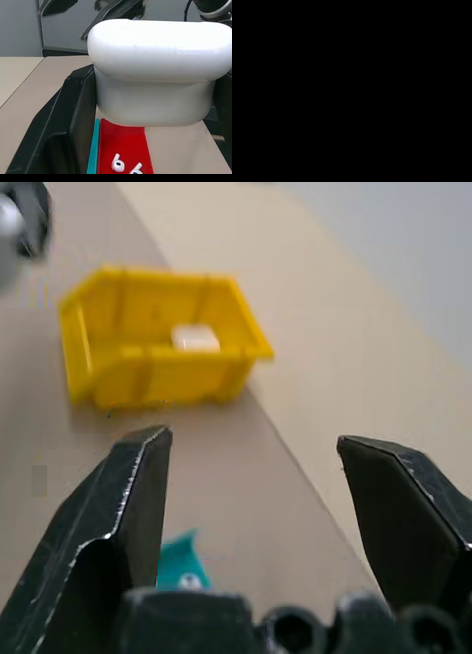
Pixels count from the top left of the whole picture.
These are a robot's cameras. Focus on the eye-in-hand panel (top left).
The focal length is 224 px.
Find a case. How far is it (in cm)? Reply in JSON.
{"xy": [164, 70], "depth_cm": 7.5}
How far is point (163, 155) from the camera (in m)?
0.31
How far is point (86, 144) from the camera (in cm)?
7.4
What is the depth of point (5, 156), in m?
0.30
